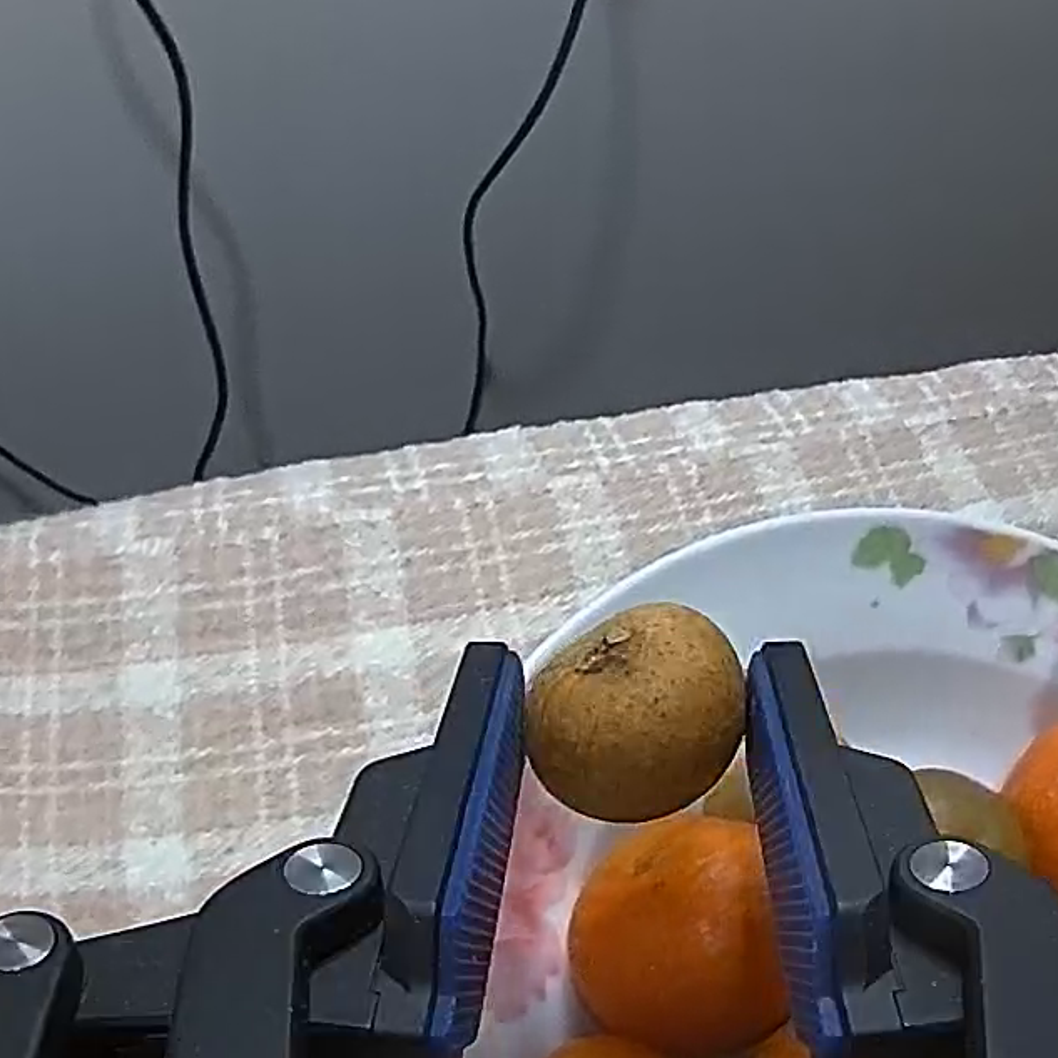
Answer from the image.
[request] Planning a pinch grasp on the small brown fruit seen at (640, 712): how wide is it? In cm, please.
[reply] 2.8cm, roughly.
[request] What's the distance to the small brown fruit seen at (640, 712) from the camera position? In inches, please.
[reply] 4.4in from the camera.
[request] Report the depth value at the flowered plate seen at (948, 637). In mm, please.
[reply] 196mm, roughly.
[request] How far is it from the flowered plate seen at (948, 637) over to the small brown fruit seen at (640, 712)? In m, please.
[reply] About 0.104m, straight-line.
